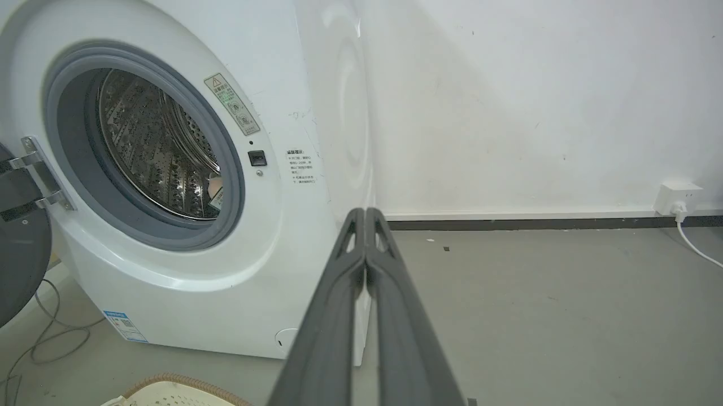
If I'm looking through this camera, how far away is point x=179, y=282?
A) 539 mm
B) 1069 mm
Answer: A
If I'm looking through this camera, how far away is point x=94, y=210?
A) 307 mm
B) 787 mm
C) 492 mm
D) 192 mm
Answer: C
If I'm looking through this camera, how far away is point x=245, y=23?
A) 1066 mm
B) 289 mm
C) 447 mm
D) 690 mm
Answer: B
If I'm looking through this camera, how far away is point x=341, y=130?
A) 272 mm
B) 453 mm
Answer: B
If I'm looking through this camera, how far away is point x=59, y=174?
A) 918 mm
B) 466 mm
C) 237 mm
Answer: B
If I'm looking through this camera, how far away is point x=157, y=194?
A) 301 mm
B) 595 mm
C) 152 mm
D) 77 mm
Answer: B
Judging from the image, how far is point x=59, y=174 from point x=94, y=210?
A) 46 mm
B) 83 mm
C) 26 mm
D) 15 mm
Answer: B
